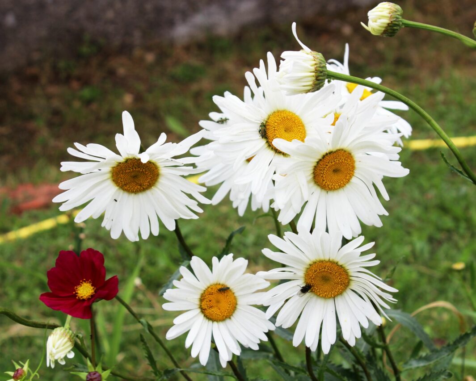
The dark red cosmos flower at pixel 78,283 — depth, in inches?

~19.5 inches

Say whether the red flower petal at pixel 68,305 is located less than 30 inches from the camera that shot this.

yep

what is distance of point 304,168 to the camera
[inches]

~18.3 inches

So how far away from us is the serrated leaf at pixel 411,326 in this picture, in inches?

~24.5 inches

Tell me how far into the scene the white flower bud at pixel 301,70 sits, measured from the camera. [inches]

~18.0 inches

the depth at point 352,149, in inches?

~18.4 inches

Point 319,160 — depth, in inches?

~18.4 inches

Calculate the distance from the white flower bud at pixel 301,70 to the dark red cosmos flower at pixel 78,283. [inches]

~6.9 inches

